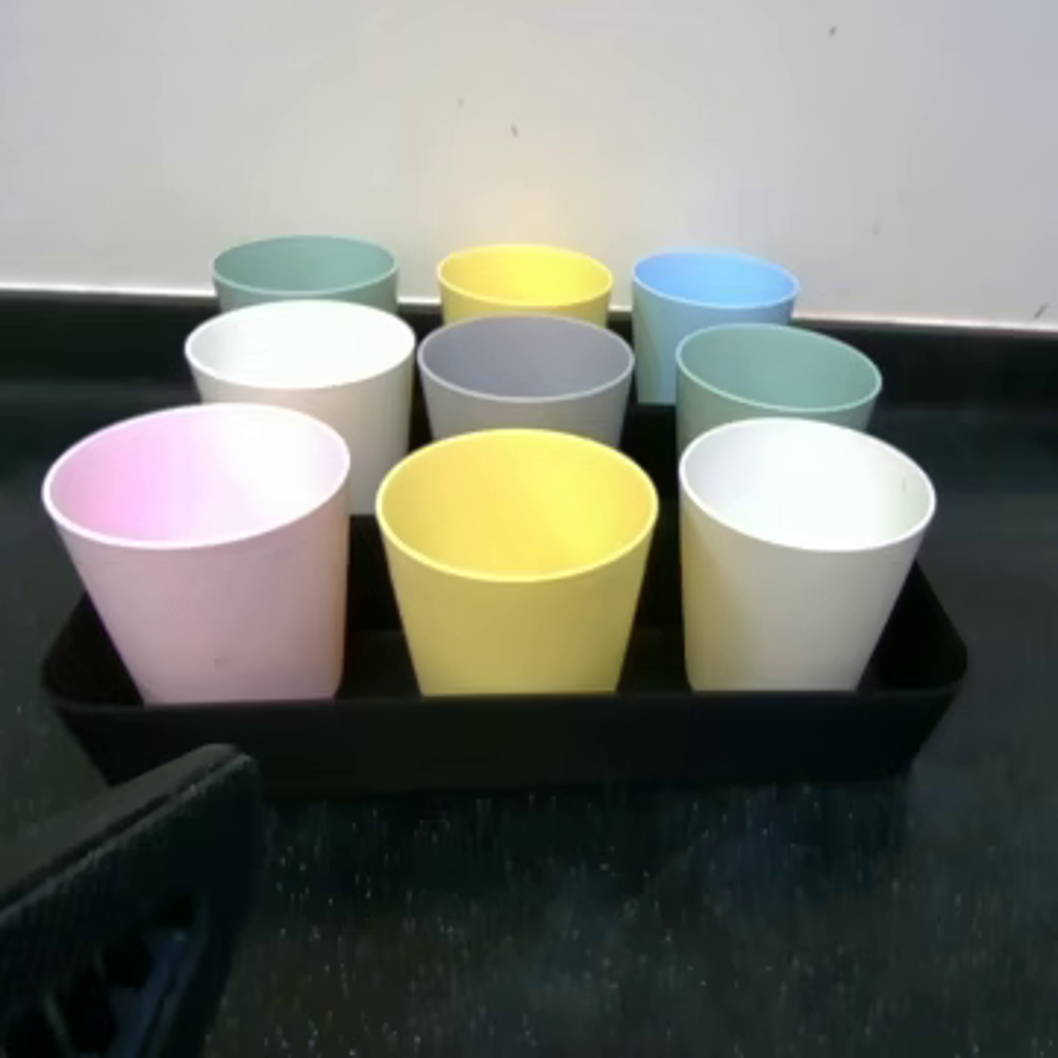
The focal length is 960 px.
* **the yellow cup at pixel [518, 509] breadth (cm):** 6.7
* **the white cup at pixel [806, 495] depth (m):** 0.323
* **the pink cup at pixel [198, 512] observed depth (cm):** 29.0
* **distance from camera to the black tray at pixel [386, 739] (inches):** 10.6
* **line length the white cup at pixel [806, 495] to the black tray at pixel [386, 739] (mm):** 155
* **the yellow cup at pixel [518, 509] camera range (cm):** 30.6
